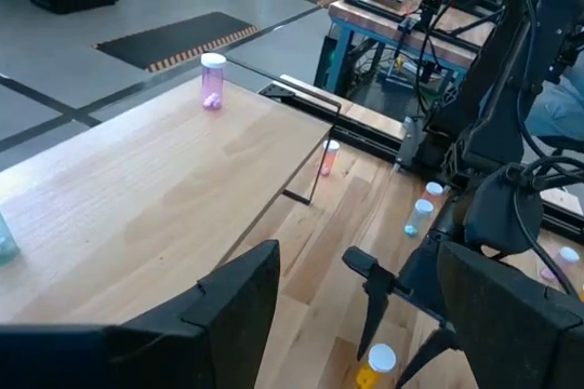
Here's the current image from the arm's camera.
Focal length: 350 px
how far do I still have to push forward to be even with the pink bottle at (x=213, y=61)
Along the gripper's pointing direction, the pink bottle at (x=213, y=61) lies ahead of the fingertips by 13.1 in.
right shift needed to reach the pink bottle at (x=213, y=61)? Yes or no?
No
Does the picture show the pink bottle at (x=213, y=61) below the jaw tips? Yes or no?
No.
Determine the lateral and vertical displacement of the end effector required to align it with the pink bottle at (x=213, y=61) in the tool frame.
The sideways and vertical offset from the gripper's axis to the pink bottle at (x=213, y=61) is 5.9 in to the left and 2.6 in up.
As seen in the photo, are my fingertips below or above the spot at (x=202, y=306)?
In the photo, the fingertips are above the spot at (x=202, y=306).
